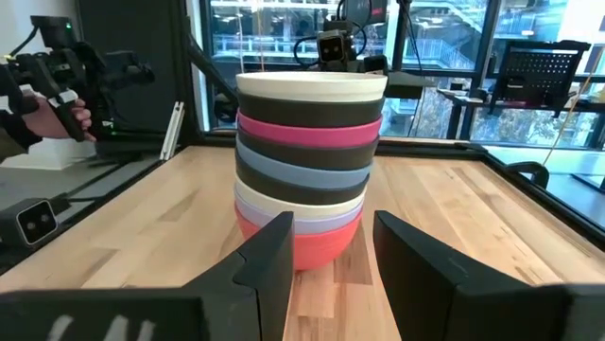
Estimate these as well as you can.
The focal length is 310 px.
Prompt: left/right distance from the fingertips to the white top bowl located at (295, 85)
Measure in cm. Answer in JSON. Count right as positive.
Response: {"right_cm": -2.2}

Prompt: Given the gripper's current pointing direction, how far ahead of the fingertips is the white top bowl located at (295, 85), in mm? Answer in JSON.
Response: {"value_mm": 158}

